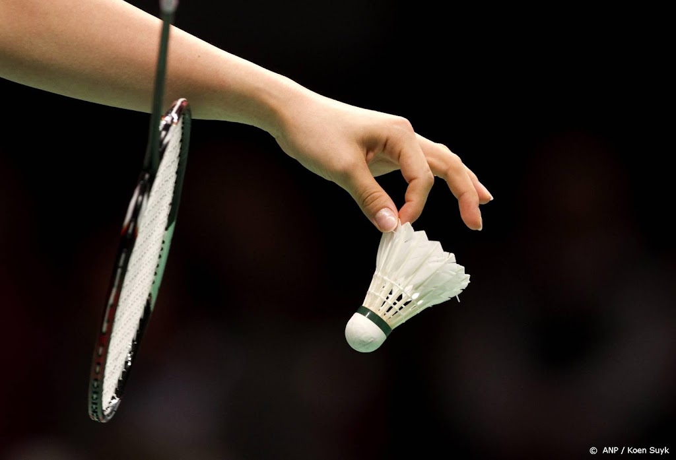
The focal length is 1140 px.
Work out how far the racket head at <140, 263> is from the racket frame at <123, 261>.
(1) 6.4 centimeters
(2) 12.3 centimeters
1
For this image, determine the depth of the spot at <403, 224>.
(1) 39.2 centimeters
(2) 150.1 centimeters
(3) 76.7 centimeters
3
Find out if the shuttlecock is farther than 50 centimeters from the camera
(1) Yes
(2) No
1
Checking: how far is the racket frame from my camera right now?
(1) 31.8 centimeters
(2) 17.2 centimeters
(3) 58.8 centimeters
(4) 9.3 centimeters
3
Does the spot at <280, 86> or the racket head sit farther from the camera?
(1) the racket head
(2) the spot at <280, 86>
2
